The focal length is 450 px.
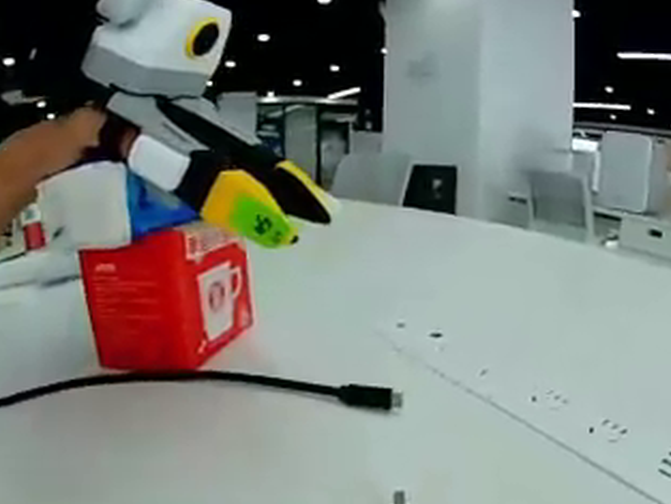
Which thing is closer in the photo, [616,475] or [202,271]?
[616,475]

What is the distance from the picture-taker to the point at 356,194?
5.747 ft

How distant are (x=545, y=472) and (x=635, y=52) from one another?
5203 millimetres

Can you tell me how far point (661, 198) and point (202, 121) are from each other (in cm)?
229.0

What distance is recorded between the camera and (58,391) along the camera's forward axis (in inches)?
10.09

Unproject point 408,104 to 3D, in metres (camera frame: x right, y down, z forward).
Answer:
(0.460, -1.016, 2.934)

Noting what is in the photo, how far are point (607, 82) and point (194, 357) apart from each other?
571.1 cm

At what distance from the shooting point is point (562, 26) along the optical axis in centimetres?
255.8

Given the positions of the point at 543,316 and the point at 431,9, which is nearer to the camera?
the point at 543,316

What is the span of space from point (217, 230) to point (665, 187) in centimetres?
231.5

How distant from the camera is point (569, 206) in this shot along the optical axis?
2047 millimetres

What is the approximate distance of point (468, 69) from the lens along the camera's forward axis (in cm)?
245.0

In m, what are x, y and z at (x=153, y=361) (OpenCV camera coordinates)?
(-0.122, 0.067, 0.277)

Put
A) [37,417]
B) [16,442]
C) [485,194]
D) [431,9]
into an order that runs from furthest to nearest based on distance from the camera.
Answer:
[431,9] > [485,194] > [37,417] > [16,442]

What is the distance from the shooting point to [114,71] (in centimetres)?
21.8

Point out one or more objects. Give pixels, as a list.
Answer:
- black data cable (20, 397)

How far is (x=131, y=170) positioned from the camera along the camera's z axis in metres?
0.231

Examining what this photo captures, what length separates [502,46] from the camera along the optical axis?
2408 mm
